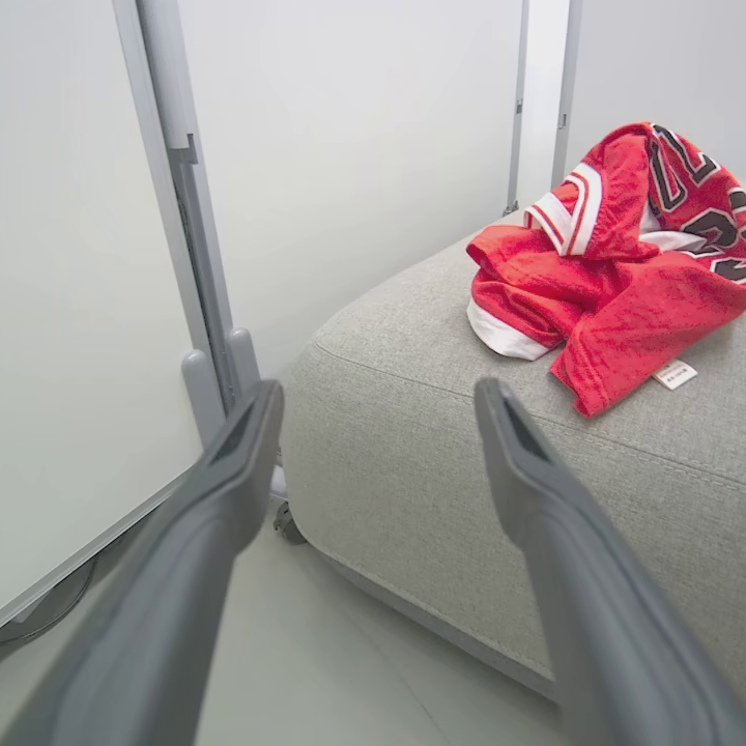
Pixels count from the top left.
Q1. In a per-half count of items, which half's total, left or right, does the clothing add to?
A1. right

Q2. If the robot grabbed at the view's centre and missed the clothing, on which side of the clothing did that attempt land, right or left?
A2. left

